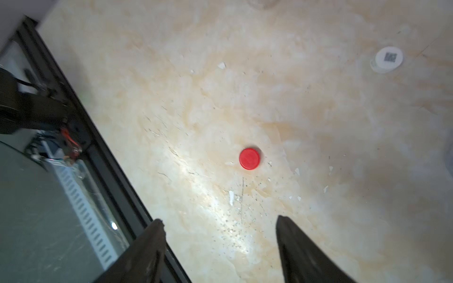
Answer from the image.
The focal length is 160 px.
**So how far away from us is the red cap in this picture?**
about 9.1 inches

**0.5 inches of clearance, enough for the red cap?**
no

